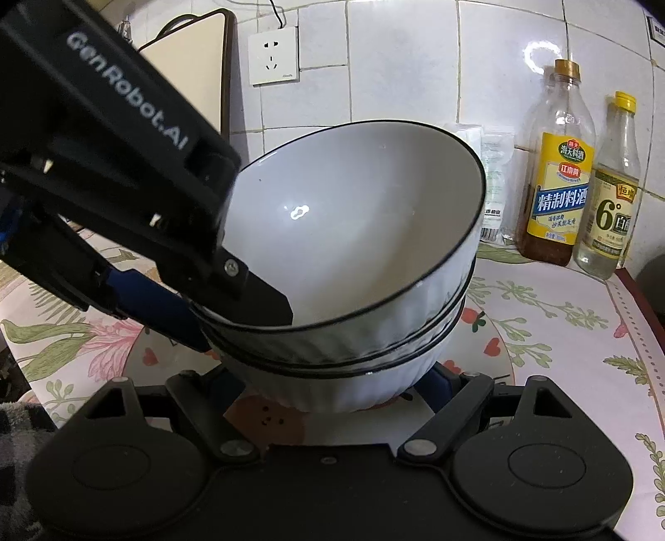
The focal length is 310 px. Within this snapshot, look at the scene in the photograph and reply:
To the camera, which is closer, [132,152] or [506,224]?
[132,152]

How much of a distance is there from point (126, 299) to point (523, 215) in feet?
1.408

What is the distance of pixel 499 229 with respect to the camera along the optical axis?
1.164ft

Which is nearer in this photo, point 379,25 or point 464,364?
point 464,364

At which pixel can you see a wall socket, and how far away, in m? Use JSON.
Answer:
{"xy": [273, 56], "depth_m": 0.373}

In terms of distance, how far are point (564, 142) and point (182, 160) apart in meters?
0.383

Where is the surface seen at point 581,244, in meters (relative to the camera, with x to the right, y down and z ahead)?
(0.343, -0.061, 0.311)

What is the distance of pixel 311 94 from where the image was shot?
1.307 ft

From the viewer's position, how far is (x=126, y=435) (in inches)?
2.09

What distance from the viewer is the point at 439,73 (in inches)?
12.41

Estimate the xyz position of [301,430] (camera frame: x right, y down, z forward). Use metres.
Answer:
(-0.012, 0.067, 0.137)

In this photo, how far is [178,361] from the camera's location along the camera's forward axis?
16.2 cm

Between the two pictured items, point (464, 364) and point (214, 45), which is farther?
point (214, 45)

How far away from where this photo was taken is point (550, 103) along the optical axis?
257 mm

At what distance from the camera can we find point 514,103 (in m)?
0.293

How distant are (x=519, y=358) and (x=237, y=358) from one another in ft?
0.690

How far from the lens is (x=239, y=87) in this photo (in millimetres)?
428

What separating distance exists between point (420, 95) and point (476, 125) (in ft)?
0.279
